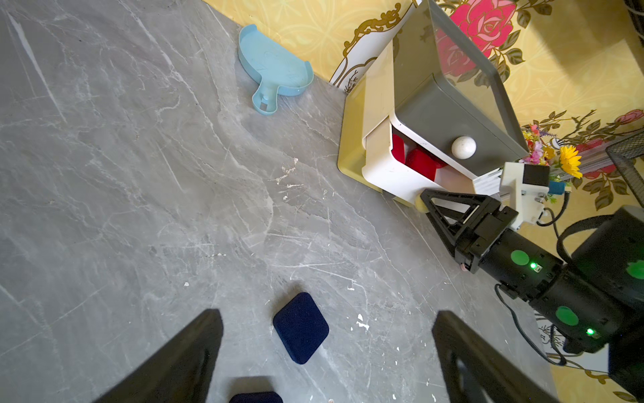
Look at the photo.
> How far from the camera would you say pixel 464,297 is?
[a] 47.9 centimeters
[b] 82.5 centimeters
[a]
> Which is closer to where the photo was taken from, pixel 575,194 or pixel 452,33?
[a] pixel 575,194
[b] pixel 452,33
[b]
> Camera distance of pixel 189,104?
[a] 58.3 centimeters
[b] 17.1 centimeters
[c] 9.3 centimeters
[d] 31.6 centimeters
[d]
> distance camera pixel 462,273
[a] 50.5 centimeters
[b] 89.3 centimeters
[a]
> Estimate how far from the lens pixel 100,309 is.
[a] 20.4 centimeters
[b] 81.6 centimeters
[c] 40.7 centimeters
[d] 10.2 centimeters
[a]
